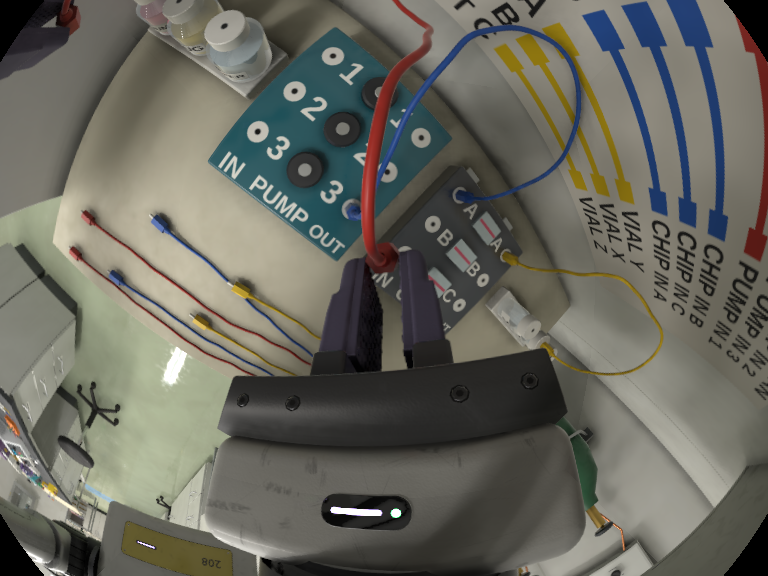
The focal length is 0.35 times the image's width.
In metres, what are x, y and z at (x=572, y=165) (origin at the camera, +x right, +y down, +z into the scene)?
(0.182, -0.119, 0.196)

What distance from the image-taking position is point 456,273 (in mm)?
351

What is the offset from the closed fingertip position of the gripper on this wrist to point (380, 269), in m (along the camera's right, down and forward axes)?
(-0.005, -0.006, -0.015)

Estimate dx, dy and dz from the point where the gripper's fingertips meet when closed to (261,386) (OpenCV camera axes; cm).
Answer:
(-3.9, 3.1, -6.1)

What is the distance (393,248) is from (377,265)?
0.040 feet

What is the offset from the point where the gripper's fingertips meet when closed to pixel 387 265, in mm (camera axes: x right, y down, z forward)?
(-2, -8, -16)

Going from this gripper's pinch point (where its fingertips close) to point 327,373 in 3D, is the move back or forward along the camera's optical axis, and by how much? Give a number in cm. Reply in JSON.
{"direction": "back", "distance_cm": 5.5}

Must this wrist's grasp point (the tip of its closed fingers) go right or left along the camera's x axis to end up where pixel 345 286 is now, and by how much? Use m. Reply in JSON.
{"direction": "left", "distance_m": 0.018}

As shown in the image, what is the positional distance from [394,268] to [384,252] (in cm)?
1.0

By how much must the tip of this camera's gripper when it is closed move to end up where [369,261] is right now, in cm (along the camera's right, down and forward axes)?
(-0.9, -1.0, -1.5)

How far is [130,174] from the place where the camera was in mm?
211

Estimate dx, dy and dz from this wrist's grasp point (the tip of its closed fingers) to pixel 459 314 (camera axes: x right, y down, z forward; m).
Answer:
(0.108, 0.041, 0.252)

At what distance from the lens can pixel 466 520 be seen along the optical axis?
0.119 feet

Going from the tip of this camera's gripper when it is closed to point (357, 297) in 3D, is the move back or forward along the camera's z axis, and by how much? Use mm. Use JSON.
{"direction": "back", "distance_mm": 30}

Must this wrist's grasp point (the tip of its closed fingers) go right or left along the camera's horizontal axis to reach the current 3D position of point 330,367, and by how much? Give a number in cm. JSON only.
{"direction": "left", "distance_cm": 1.9}

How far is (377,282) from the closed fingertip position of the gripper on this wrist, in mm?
197

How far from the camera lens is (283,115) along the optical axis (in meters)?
0.196

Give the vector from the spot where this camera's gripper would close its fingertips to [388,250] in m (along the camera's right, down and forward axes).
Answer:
(-0.001, -0.014, -0.016)

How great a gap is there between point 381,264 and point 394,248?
0.015 metres

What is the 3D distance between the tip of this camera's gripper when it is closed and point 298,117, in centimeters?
18.5
